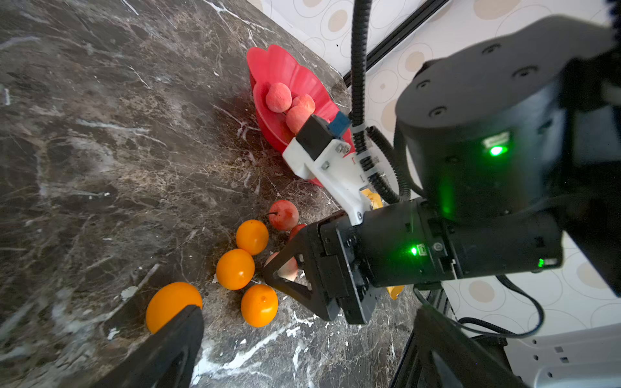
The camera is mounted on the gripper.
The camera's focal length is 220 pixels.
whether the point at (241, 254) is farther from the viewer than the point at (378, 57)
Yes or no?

no

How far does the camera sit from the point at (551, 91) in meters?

The depth is 0.070 m.

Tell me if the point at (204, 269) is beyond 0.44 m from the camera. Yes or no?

no

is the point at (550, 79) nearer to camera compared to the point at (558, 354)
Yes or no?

yes

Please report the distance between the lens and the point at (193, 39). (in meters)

The depth is 0.296 m.

